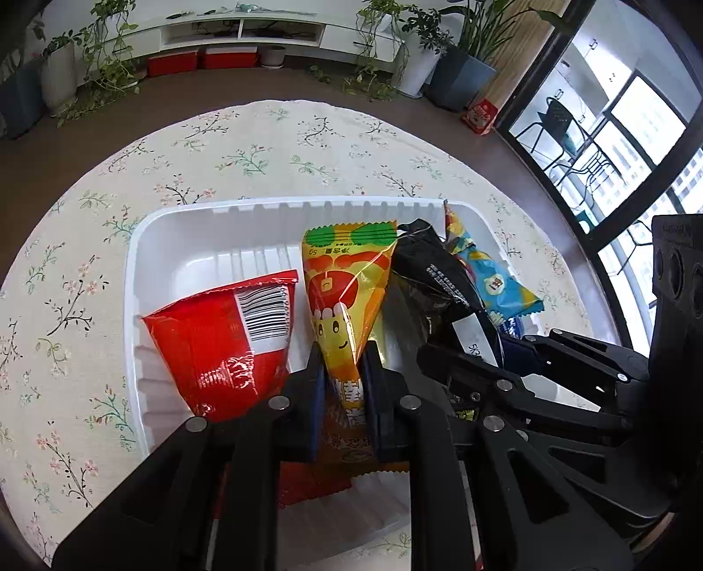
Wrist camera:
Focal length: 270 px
Please identify which of the surface at (311, 276) and the surface at (158, 285) is nearest the camera. the surface at (311, 276)
How far does the camera sit from the surface at (126, 348)? (in centimeters) A rough figure will do. Spell it out. ten centimetres
Which of the surface at (192, 316) and the surface at (351, 265) is at the greater distance from the camera? the surface at (192, 316)
Compute the depth of the surface at (563, 191) in camera coordinates. (in centimeters) A rough figure will do. Spell it out. one hundred ninety-six centimetres
Quick one: depth of the surface at (376, 175)? (in centimeters) A rough figure will do. Spell it out. twenty-eight centimetres
In the actual world, the surface at (563, 191) is how far from the surface at (376, 175)? (in centimeters) A rough figure will do. Spell it out. two hundred eighty-seven centimetres
